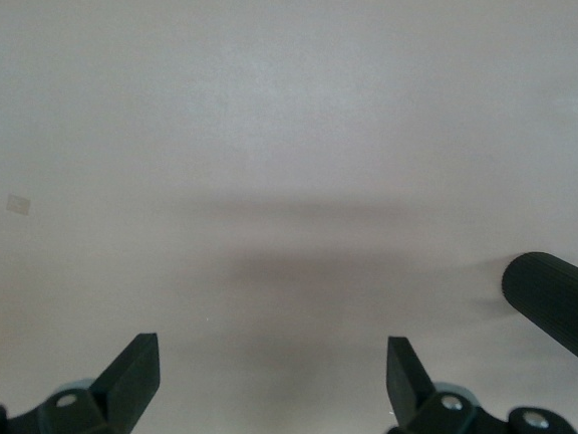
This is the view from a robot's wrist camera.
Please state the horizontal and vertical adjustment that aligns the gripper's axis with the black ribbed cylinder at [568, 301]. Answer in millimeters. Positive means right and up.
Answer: (+327, -90)
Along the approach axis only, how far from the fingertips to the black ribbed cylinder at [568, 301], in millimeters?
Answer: 278
